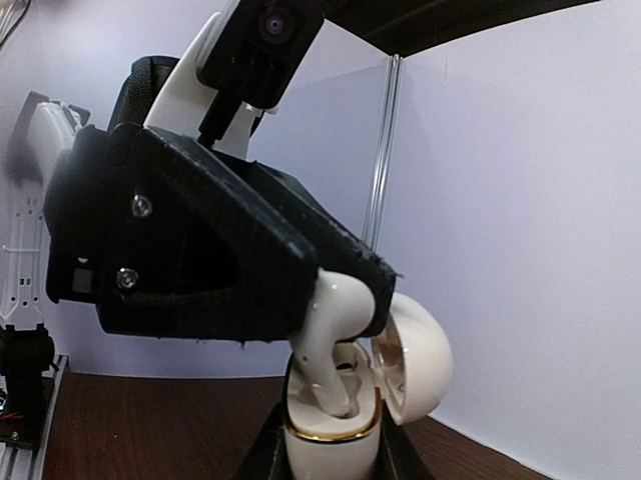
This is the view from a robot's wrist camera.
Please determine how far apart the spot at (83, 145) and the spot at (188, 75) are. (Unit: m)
approximately 0.051 m
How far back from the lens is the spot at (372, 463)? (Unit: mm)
approximately 61 mm
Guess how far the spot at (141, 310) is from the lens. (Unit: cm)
approximately 7.8 cm
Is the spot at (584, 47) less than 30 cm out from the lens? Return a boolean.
false
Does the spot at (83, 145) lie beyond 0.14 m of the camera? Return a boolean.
false
